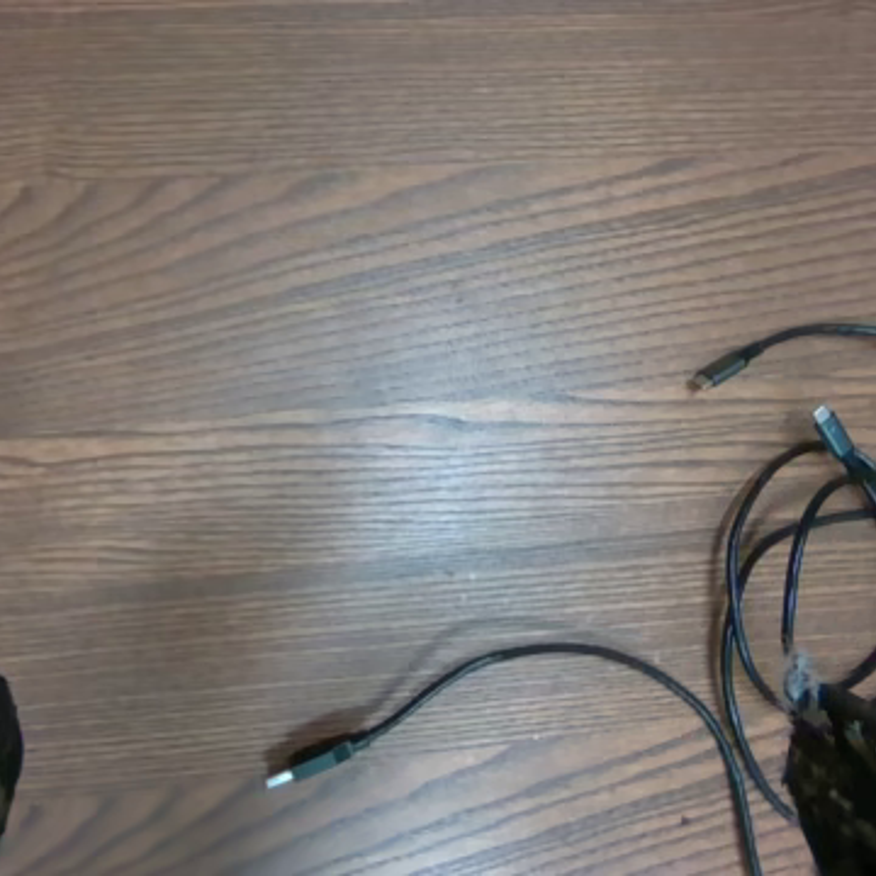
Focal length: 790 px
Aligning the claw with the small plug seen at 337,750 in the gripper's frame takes 3.3 centimetres to the left and 20.5 centimetres down.
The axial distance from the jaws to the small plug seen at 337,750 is 18.3 centimetres.
